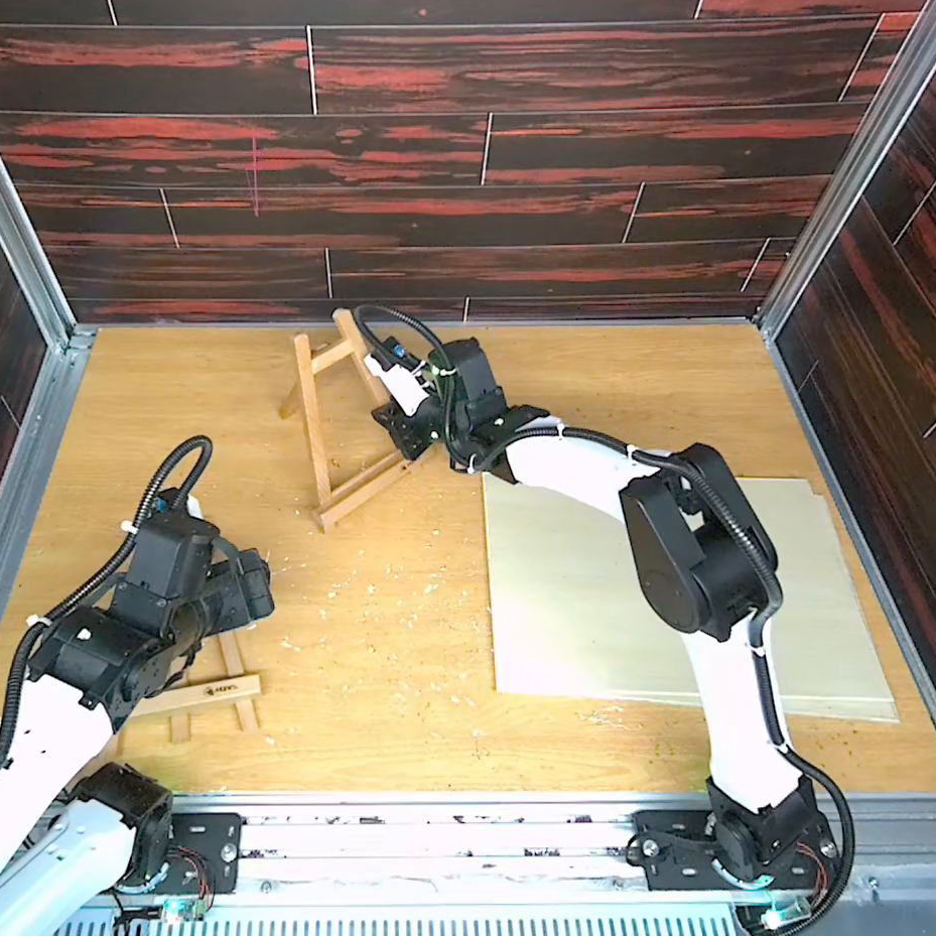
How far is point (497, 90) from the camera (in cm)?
91.9
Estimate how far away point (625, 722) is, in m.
0.834
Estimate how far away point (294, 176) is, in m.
1.010
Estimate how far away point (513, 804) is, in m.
0.796
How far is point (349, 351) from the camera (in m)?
0.912
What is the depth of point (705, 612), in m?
0.564
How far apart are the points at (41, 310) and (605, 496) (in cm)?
96.2
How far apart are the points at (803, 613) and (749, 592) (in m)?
0.396
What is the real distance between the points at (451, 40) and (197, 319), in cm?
61.9
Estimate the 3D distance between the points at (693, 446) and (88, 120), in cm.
83.2
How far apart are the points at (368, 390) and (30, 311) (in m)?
0.605
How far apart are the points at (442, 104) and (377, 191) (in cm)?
15.2
